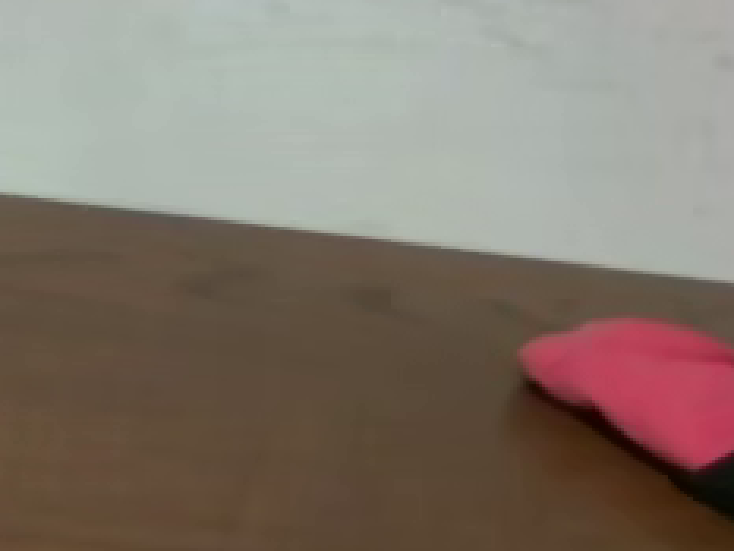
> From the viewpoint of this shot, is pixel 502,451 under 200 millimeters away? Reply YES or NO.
NO
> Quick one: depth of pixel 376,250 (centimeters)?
61.2
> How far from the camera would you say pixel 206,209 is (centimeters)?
59.6
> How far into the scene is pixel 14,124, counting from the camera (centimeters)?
56.3
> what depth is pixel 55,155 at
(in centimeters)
57.3
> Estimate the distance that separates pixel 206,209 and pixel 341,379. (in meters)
0.172
